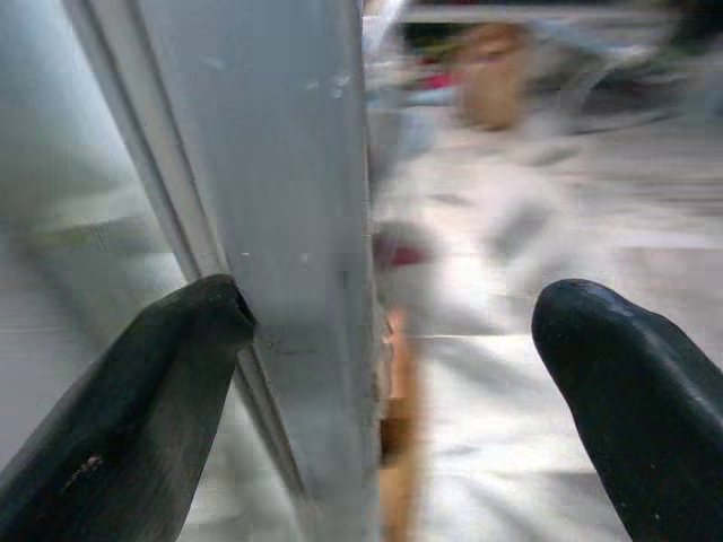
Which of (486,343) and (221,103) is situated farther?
(486,343)

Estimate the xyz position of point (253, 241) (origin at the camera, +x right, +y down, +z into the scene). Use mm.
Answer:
(-21, -5, 86)

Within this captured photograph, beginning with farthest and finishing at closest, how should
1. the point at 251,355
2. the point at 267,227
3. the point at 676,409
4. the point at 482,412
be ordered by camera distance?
the point at 482,412, the point at 251,355, the point at 267,227, the point at 676,409

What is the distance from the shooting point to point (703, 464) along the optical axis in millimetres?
73

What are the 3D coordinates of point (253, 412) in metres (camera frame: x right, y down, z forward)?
(-0.035, 0.044, 0.141)

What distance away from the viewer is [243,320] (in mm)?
87

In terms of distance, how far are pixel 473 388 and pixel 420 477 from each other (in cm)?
20.2

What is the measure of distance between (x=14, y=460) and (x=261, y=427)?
0.305 ft

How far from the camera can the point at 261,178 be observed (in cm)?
7.7

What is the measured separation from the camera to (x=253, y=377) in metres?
0.13

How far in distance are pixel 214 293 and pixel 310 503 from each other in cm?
13.1

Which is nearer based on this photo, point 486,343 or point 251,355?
point 251,355

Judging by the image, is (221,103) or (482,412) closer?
(221,103)

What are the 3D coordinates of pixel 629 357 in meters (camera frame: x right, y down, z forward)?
(0.041, 0.014, 0.071)

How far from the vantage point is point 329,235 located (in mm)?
87

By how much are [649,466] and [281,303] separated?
0.227ft

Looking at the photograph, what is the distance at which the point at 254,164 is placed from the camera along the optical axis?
0.07 m

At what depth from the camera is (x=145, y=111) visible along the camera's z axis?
0.08 metres

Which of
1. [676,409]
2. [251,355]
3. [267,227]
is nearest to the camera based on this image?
[676,409]

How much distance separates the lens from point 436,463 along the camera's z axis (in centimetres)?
81.4

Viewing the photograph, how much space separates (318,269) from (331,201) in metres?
0.01

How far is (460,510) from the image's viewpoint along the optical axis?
76.5 cm
